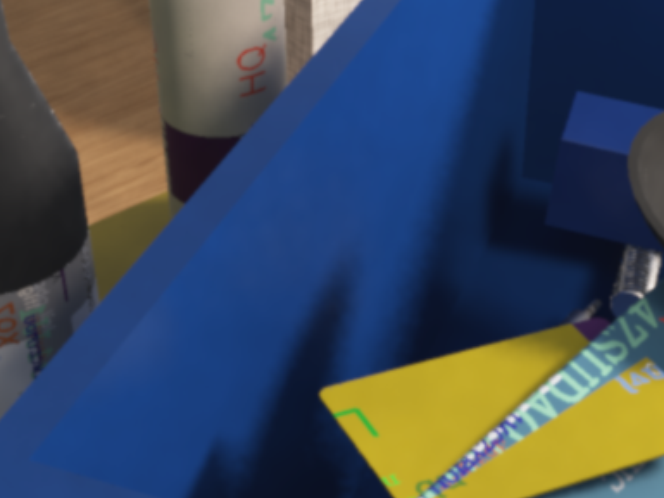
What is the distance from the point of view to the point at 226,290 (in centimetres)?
34.0

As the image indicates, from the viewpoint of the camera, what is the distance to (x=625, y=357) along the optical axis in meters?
0.368

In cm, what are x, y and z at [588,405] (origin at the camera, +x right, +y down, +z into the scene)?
(6.4, 3.9, 35.2)

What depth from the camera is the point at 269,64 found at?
1.832 feet

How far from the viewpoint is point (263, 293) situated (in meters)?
0.364

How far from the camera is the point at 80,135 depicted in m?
2.338

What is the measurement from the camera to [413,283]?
503 millimetres

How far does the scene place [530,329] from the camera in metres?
0.557

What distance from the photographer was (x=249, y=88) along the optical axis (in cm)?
55.7

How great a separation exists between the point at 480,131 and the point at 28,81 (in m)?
0.214

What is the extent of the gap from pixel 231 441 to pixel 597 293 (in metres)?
0.251

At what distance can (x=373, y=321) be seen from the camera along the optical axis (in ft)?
1.527

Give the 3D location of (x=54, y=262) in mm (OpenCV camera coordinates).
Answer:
(-79, 4, 403)

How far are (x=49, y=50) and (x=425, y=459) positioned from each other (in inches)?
92.44

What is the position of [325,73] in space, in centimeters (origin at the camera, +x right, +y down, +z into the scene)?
(-0.2, -4.8, 38.5)
